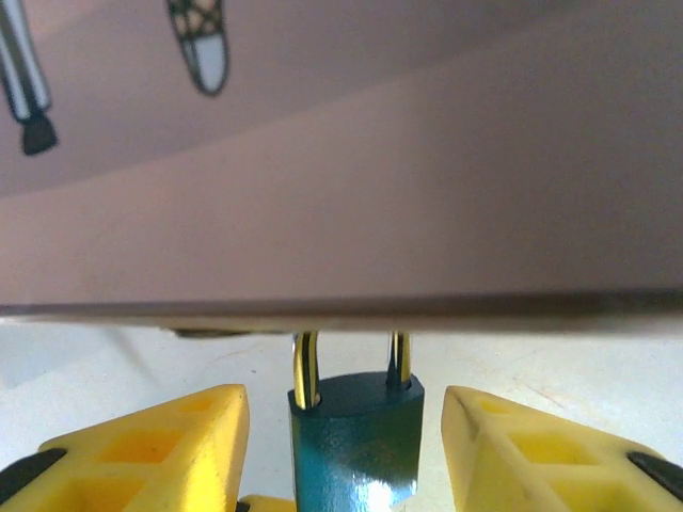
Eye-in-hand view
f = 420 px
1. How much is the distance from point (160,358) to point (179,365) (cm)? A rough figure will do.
1 cm
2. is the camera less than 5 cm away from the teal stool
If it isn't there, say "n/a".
n/a
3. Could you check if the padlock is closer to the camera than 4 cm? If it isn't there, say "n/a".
no
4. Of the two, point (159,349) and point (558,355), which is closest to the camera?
point (558,355)
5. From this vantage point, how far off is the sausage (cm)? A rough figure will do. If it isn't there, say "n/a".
n/a
